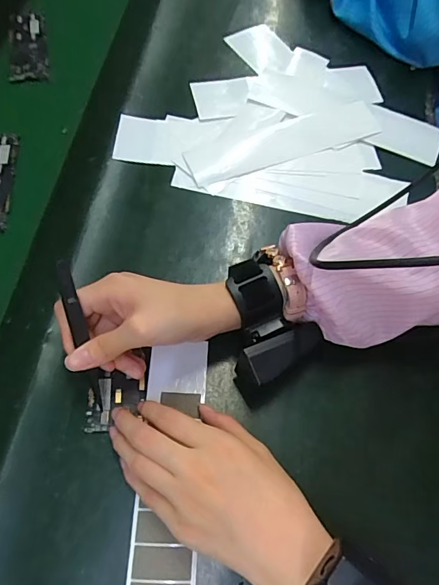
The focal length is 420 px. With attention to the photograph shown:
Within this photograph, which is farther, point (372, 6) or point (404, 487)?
point (372, 6)

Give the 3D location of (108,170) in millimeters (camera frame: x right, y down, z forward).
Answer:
(-111, -121, 432)

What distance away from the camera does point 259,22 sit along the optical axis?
0.56 m

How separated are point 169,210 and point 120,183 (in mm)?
58

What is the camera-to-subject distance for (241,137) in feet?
1.50

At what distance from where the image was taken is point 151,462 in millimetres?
265

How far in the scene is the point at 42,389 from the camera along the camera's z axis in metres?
0.32

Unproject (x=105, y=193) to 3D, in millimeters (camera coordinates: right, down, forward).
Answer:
(-112, -96, 420)

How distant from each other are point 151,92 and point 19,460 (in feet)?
1.30

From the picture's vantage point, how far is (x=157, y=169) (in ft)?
1.43

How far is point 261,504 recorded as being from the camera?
0.24 metres

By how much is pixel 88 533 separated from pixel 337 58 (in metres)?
0.56

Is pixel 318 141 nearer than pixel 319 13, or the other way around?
pixel 318 141

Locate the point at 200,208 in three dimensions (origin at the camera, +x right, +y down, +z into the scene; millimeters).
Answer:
(-18, -81, 420)

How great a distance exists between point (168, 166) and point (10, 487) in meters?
0.32

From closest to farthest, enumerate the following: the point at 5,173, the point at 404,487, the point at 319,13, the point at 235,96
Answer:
1. the point at 404,487
2. the point at 5,173
3. the point at 235,96
4. the point at 319,13

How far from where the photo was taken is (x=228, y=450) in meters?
0.26

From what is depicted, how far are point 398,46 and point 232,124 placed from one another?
220mm

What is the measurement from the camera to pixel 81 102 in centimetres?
49.3

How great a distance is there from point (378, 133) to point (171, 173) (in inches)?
8.92

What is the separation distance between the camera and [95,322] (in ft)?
1.02

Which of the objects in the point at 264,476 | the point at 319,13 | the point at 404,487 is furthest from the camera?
the point at 319,13
